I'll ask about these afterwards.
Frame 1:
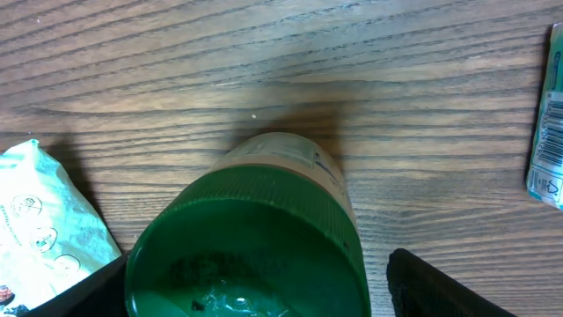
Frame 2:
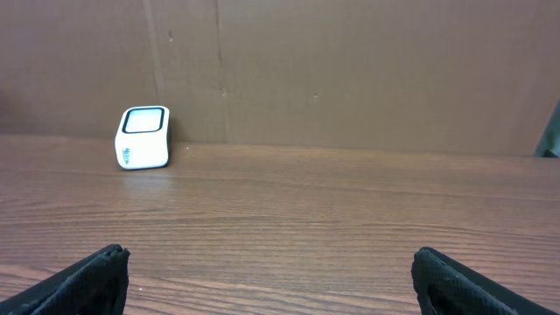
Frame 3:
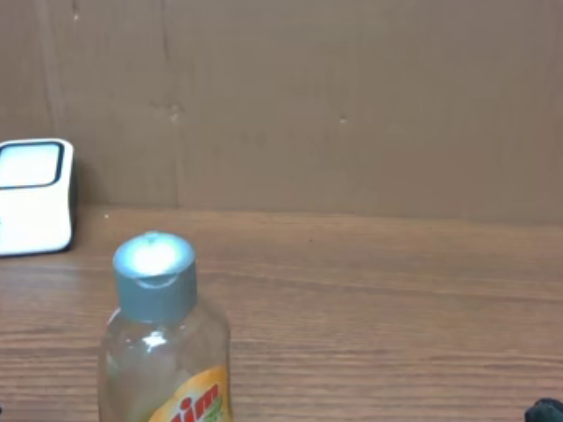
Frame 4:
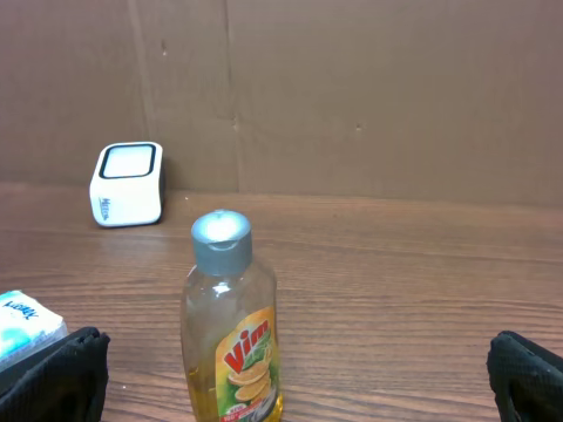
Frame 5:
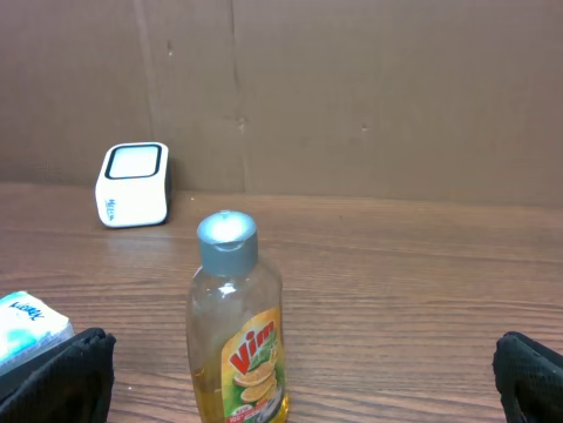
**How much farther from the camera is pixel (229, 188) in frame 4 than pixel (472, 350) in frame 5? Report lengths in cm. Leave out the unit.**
33.8

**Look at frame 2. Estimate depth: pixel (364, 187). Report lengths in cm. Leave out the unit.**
48.0

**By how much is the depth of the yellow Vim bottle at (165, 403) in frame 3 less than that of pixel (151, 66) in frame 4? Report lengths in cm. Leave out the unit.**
38.5

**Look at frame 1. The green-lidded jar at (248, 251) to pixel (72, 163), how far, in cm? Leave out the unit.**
15.2

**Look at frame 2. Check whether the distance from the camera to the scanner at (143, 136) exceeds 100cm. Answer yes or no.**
no

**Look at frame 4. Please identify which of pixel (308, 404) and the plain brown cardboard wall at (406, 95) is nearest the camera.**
pixel (308, 404)

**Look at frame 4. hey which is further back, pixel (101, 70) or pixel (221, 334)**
pixel (101, 70)

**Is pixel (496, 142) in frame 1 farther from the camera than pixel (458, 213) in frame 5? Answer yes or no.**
no

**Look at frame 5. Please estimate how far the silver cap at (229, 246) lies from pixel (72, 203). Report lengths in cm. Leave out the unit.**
53.5

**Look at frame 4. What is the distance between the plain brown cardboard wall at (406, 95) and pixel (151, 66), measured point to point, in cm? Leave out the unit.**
38.6

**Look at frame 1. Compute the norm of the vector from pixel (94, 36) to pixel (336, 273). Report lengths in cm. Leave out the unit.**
16.1

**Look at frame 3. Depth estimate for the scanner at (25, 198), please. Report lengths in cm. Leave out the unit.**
50.9

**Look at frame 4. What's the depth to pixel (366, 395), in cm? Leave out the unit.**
28.9

